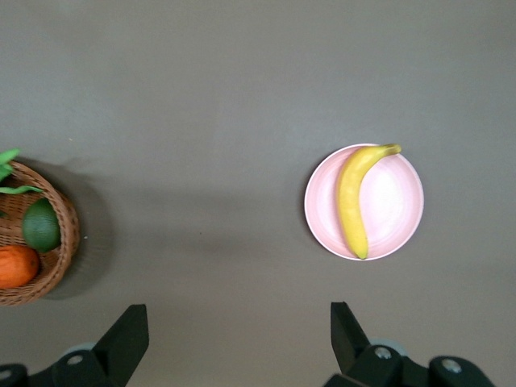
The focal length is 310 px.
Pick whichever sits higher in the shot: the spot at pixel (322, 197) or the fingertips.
The spot at pixel (322, 197) is higher in the shot.

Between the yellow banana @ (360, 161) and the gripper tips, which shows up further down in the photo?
In the photo, the gripper tips appear further down.

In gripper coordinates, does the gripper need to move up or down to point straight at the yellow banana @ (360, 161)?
Go up.

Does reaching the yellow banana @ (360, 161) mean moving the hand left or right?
It's right for the yellow banana @ (360, 161).

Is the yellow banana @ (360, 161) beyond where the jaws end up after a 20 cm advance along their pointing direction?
Yes.

